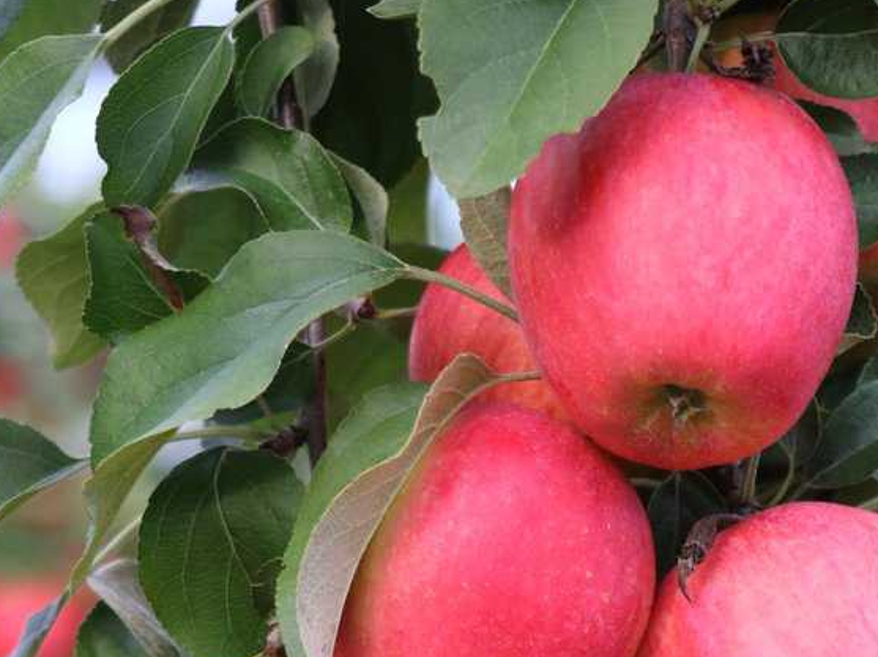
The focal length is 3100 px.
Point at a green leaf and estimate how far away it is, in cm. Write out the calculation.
Pixel: (227, 334)
Endpoints: (92, 432), (360, 240)
Span in the image = √((360 − 92)² + (432 − 240)²) = 330 px
True span ≈ 6.0 cm
Distance = focal length × true span / span in the image = 3100 × 6.0 / 330 = 56.4 cm
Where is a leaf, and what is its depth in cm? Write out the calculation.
Pixel: (357, 504)
Endpoints: (289, 656), (459, 356)
Span in the image = √((459 − 289)² + (656 − 356)²) = 345 px
True span ≈ 6.1 cm
Distance = focal length × true span / span in the image = 3100 × 6.1 / 345 = 54.8 cm
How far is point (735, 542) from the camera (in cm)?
56.3
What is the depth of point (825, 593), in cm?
54.4
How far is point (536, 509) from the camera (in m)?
0.546
